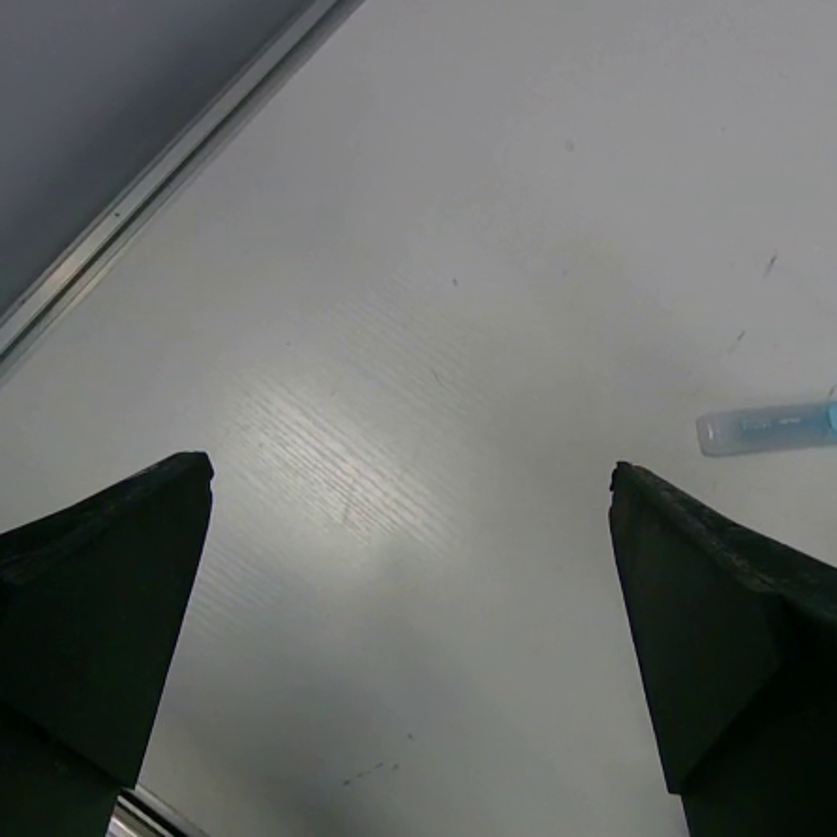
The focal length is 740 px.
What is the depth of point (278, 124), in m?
0.419
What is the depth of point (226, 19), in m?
0.436
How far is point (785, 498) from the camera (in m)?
0.413
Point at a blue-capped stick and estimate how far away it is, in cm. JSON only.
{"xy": [796, 426], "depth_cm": 41.0}
